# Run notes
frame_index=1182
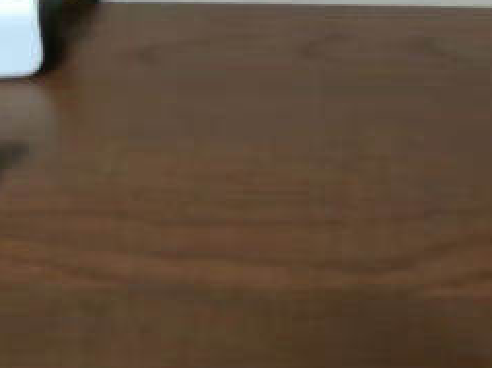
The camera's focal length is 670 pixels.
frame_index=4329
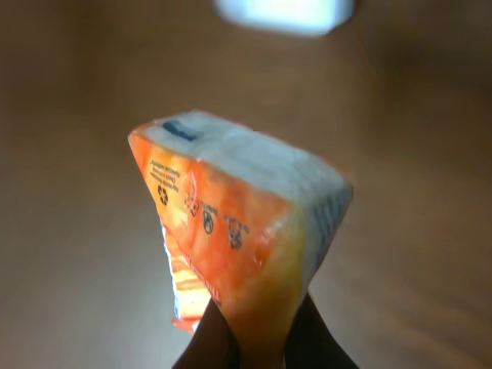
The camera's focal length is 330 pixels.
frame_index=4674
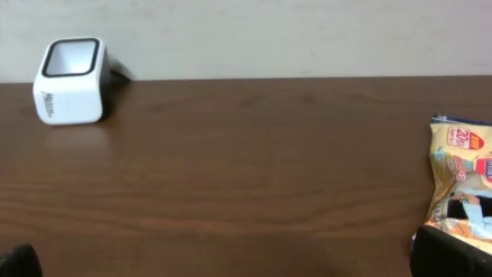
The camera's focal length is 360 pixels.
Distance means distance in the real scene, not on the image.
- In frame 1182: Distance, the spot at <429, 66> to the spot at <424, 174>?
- Going straight from the spot at <429, 66> to the spot at <424, 174> covers 13.5 cm.
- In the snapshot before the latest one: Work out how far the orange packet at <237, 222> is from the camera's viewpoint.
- The orange packet at <237, 222> appears at a camera distance of 6.8 cm.
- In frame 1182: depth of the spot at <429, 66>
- The spot at <429, 66> has a depth from the camera of 48.7 cm.
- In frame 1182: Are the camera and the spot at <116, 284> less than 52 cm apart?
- yes
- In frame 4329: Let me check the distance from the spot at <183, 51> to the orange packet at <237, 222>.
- Measured in 3D, the distance from the spot at <183, 51> to the orange packet at <237, 222> is 24.9 cm.
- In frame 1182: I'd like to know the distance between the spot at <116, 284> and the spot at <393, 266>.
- The distance of the spot at <116, 284> from the spot at <393, 266> is about 13.4 cm.
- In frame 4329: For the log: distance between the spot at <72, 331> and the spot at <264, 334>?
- A string stretched from the spot at <72, 331> to the spot at <264, 334> would measure 30.4 cm.
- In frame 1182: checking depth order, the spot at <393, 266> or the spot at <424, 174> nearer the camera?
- Comparing the spot at <393, 266> with the spot at <424, 174>, the nearer to the camera is the spot at <393, 266>.
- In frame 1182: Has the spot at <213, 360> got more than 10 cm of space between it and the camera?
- yes
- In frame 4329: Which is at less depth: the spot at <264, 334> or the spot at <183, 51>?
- Between the spot at <264, 334> and the spot at <183, 51>, the lens is nearest to the spot at <264, 334>.
